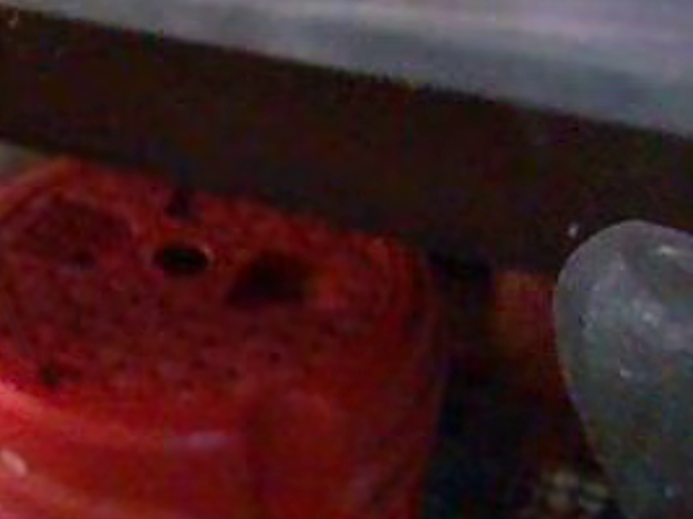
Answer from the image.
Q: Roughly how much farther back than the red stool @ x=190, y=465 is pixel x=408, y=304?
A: Roughly 79 mm.
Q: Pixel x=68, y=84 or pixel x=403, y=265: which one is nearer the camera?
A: Pixel x=68, y=84.
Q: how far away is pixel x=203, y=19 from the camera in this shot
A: Roughly 303 mm.
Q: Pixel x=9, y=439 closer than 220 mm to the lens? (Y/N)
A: N.
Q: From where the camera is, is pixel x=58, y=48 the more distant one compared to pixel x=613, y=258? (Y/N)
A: Y.
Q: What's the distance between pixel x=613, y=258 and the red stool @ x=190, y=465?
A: Roughly 433 mm.
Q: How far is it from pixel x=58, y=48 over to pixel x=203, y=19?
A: Roughly 74 mm.
